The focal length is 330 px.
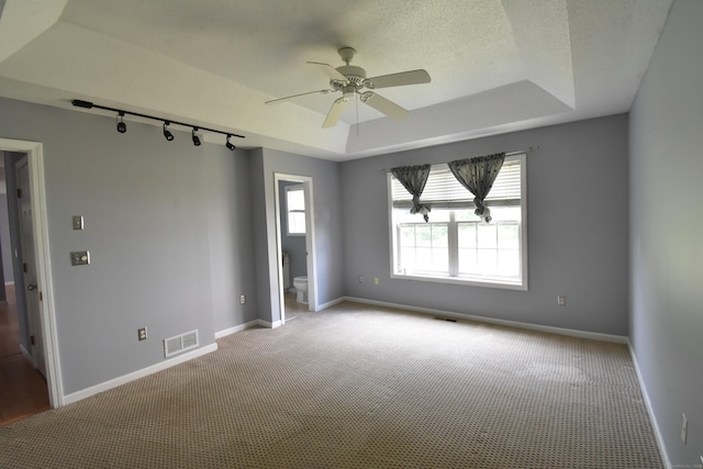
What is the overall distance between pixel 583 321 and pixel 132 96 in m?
4.94

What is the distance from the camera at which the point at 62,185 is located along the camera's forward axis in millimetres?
2709

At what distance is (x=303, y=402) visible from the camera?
2.67 metres

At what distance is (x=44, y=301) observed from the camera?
264cm

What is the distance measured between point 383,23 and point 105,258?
299cm

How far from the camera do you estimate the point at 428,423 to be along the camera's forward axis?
236cm

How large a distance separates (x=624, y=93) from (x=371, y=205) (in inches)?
129

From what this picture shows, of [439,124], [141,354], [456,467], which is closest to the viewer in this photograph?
[456,467]

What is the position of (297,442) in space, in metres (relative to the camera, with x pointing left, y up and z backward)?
(0.36, -1.37, -2.21)

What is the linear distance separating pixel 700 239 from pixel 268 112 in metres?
3.55

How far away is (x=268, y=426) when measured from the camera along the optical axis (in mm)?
2373

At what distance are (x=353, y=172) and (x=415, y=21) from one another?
3.32 meters

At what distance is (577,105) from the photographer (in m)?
3.14

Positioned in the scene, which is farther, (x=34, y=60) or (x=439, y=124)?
(x=439, y=124)

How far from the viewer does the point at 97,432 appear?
238 cm

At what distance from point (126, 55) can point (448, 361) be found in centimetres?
379

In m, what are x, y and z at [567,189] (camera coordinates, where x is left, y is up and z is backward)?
(-2.43, 0.51, -3.75)

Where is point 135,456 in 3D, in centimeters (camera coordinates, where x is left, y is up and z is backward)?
(138, -142, -213)

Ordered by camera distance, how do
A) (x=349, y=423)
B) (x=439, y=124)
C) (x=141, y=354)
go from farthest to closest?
(x=439, y=124), (x=141, y=354), (x=349, y=423)

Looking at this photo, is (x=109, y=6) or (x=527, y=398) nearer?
(x=109, y=6)

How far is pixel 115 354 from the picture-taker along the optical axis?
3027 millimetres

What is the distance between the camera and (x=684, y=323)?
1570mm

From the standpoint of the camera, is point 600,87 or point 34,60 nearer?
point 34,60
